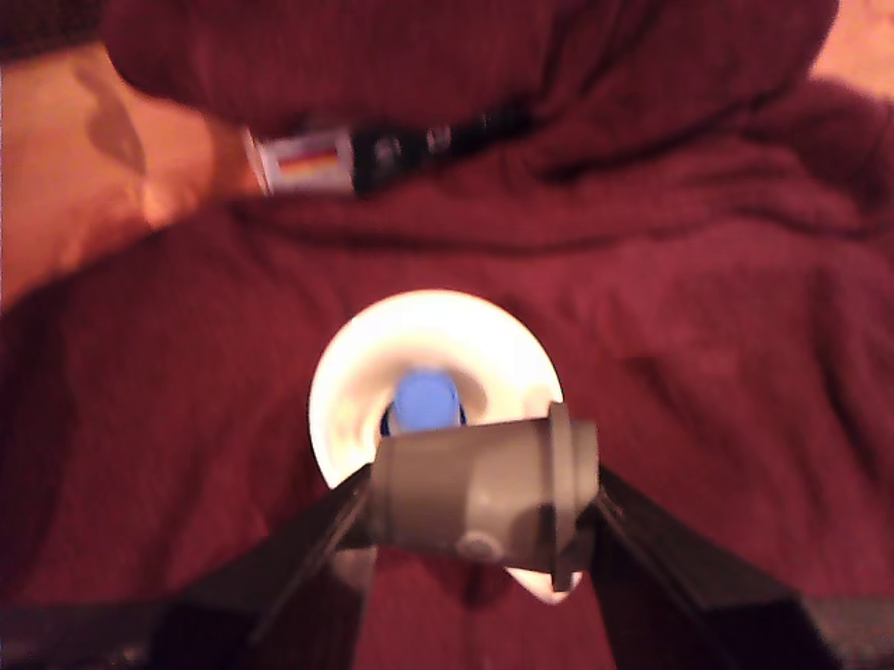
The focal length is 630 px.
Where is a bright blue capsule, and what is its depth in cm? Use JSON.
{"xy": [422, 399], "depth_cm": 23.4}
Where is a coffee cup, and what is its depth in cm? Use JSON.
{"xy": [351, 366], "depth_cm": 20.9}
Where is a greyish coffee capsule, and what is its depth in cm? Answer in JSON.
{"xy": [475, 489], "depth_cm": 11.5}
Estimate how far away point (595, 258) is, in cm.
32.0
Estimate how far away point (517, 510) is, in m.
0.113
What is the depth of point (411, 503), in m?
0.119
